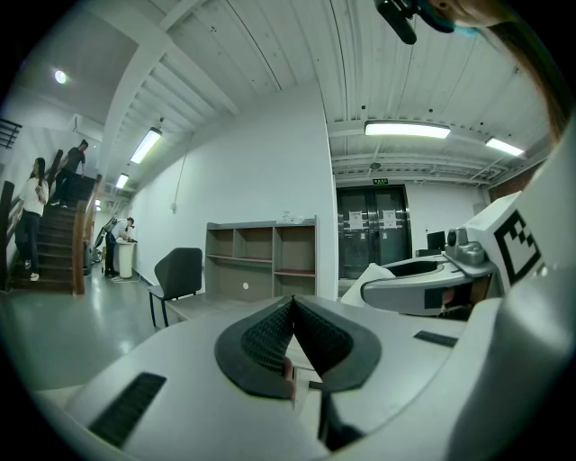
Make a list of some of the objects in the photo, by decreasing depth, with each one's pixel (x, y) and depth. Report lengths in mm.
- black glass door: [373, 222], 3053 mm
- grey desktop shelf: [246, 261], 989 mm
- dark grey chair: [178, 274], 852 mm

